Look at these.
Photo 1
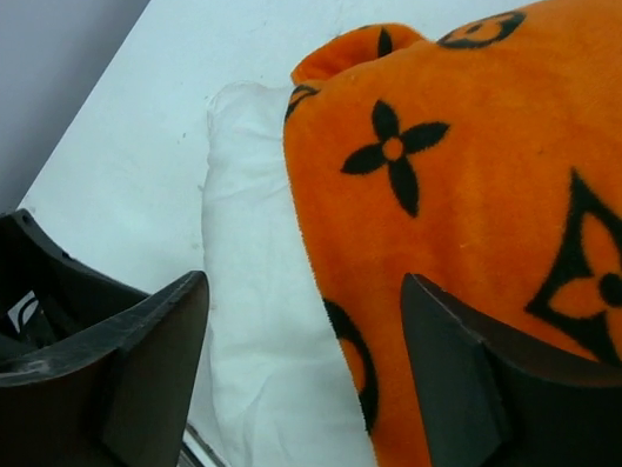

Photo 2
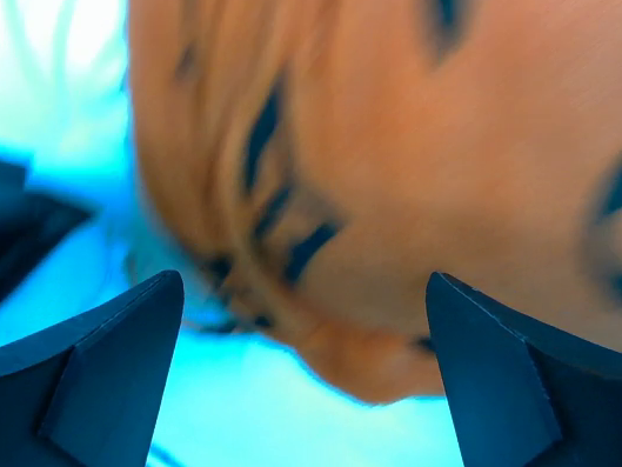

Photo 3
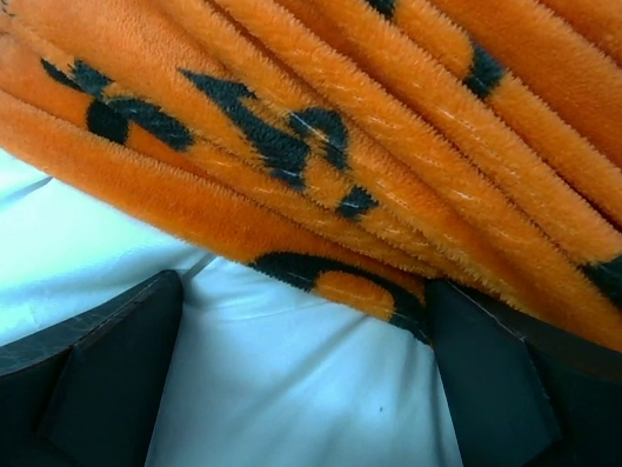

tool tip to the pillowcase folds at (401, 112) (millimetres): 66
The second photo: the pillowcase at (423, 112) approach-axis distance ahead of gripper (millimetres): 26
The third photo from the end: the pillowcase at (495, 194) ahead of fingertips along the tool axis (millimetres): 45
